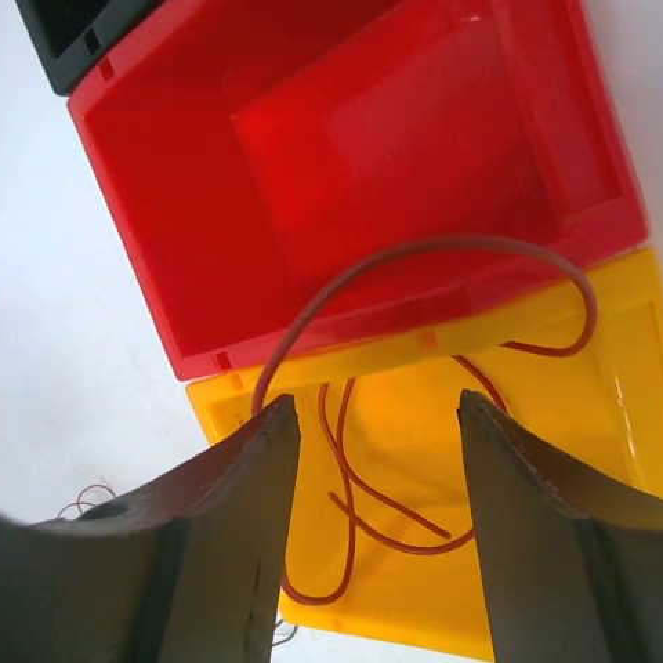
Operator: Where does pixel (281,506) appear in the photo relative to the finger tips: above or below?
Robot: below
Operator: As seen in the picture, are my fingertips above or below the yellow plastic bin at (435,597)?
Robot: above
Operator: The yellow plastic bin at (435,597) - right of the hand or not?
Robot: yes
